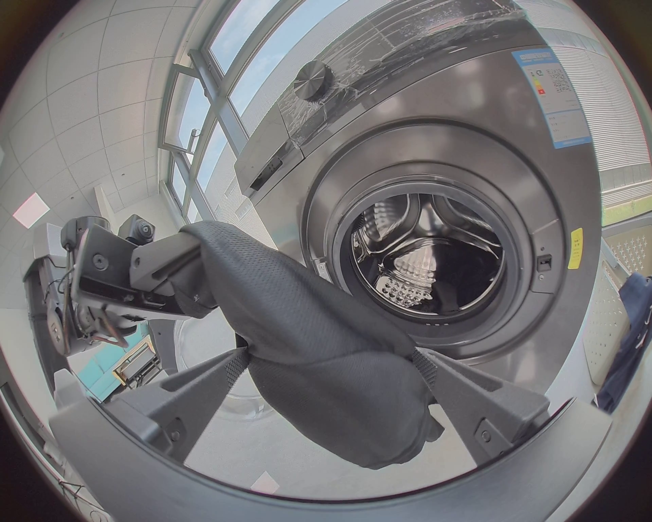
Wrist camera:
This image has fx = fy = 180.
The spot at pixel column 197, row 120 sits 1390 mm from the camera.
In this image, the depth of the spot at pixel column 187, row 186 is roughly 2123 mm.
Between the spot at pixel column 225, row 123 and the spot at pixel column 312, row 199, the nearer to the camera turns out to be the spot at pixel column 312, row 199.
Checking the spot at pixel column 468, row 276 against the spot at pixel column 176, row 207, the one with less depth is the spot at pixel column 468, row 276.
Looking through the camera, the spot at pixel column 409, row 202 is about 462 mm away.
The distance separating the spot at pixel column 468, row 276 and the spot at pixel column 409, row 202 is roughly 284 mm.
